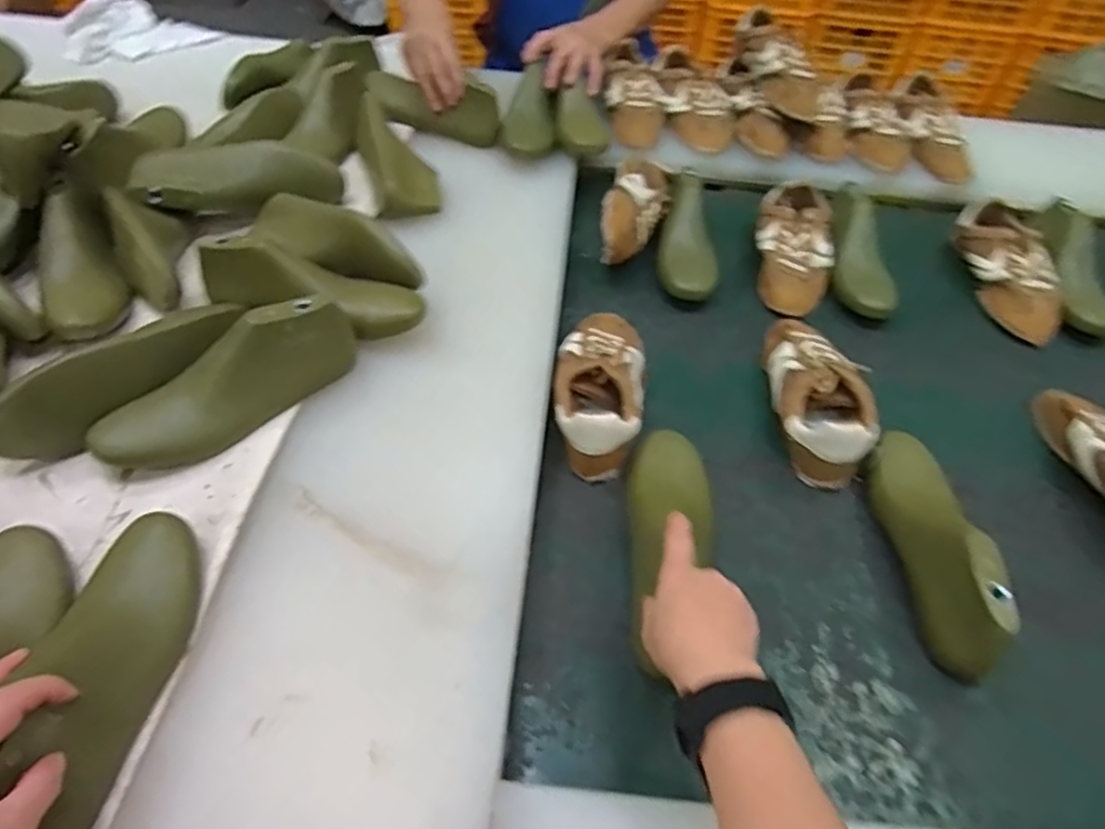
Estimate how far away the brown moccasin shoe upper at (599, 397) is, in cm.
69.7
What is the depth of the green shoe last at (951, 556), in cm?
59.7
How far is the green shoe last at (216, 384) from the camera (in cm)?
59.6
